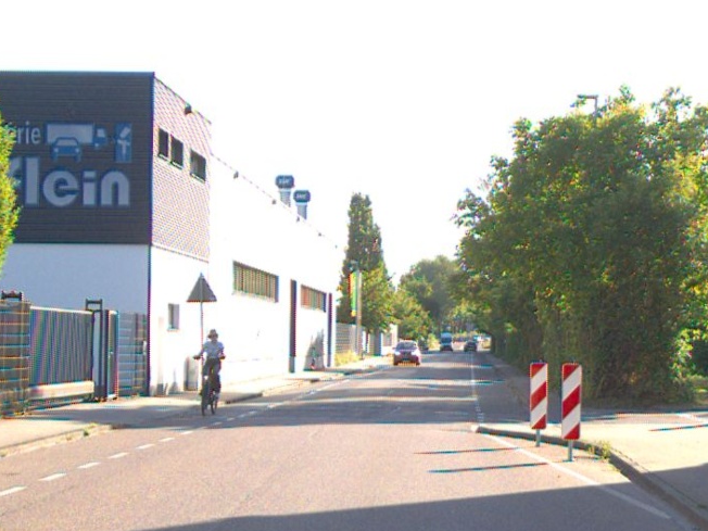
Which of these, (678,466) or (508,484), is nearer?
(508,484)

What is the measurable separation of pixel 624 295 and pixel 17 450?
25.2 meters

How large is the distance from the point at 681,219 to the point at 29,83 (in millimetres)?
17578

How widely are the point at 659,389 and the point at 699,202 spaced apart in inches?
195

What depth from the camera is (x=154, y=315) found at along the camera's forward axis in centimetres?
4747

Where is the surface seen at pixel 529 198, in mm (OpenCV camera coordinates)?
(4991, -1823, 49930)

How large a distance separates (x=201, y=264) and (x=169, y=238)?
19.9 ft

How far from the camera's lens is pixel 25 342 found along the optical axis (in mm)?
33671

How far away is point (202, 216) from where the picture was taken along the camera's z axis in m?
55.6

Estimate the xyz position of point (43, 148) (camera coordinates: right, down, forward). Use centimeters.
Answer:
(-824, -296, 4719)

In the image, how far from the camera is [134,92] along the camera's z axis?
154 feet

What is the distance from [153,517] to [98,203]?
32095 millimetres

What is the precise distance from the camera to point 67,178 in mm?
47123

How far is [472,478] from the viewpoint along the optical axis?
20535mm

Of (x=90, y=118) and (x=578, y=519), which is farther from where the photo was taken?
(x=90, y=118)

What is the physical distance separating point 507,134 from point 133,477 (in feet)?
99.2

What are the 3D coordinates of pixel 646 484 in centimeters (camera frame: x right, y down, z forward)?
(342, 244, 2028)

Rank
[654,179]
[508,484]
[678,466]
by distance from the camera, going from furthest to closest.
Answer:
[654,179], [678,466], [508,484]

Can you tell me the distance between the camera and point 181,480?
19.6 metres

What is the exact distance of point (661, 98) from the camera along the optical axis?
167ft

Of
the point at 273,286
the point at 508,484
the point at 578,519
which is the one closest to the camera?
the point at 578,519

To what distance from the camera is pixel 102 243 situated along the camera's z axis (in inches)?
1849

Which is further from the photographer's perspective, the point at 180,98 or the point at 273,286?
the point at 273,286
